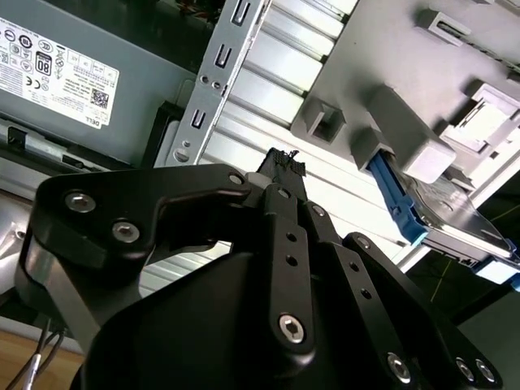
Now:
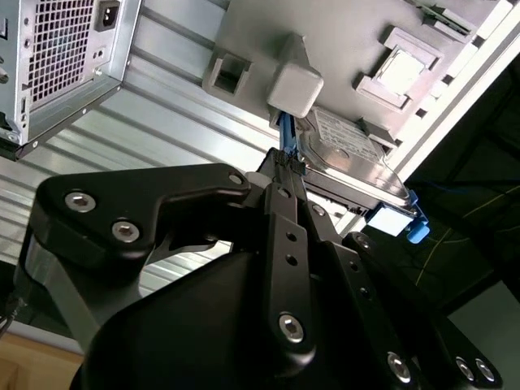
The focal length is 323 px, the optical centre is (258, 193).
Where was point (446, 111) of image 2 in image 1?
[518, 153]
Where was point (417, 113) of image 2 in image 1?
[490, 155]
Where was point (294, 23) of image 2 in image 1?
[384, 77]
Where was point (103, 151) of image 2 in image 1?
hidden
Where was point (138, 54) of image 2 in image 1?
[233, 100]
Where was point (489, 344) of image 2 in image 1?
[507, 352]
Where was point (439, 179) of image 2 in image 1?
hidden
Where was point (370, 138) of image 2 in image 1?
[453, 182]
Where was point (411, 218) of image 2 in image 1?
[517, 270]
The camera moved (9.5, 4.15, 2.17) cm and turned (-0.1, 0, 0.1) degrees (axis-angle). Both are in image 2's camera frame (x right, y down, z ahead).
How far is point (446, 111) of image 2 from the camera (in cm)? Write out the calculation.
Match in image 1: (518, 153)
Lens distortion: small
Corrected for the turn = (518, 153) rotated by (0.1, 0, -0.1) degrees = (518, 152)
Parallax in x = 518 − 446 = 72 px
Pixels from centre = 518 − 258 = 260 px
Depth = (focal length × move right − pixels from centre × move ahead) / parallax = (323 × 9.5 − 260 × 2.17) / 72 = (3068.5 − 564.2) / 72 = 2504.3 / 72 = 34.8 cm
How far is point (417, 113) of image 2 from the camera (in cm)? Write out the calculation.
Match in image 1: (490, 155)
Lens distortion: small
Corrected for the turn = (490, 155) rotated by (0.1, 0, -0.1) degrees = (490, 154)
Parallax in x = 490 − 417 = 73 px
Pixels from centre = 490 − 258 = 232 px
Depth = (focal length × move right − pixels from centre × move ahead) / parallax = (323 × 9.5 − 232 × 2.17) / 73 = (3068.5 − 503.44) / 73 = 2565.06 / 73 = 35.1 cm
